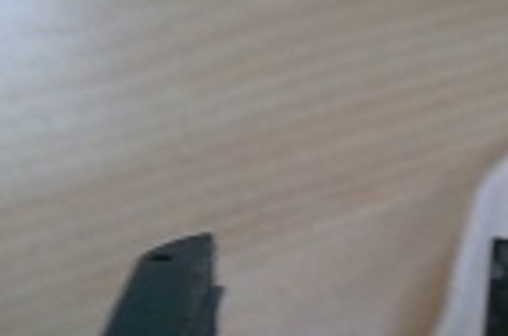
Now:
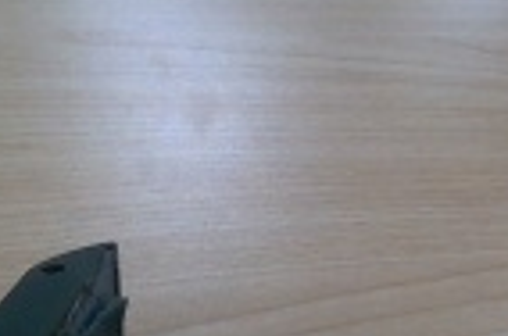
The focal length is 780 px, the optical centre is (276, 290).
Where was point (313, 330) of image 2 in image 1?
out of view
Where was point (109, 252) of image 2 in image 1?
on the gripper
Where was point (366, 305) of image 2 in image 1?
out of view
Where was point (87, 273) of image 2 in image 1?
on the gripper
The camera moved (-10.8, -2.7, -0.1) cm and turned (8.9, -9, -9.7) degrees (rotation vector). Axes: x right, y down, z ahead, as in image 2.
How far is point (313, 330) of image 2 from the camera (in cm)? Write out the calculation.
In image 1: out of view, so can't triangulate
Depth by eye ≈ 15.6 cm
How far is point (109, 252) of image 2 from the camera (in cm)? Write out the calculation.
In image 1: it moves with the camera, so can't triangulate
Depth by eye ≈ 9.7 cm
